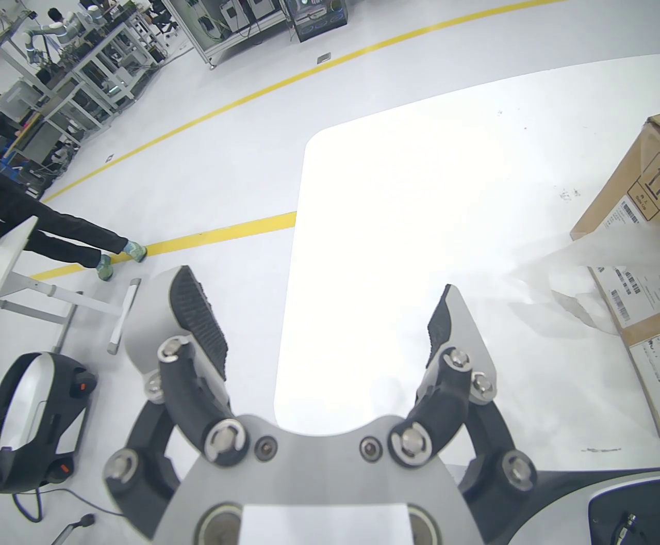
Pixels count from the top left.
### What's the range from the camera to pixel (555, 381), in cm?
It's 24.0 centimeters away.

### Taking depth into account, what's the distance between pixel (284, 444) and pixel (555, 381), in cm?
Looks like 31.7 centimeters.

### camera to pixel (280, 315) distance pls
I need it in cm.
Roughly 109.1 centimeters.

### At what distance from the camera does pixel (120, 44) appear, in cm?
It's 334.7 centimeters away.

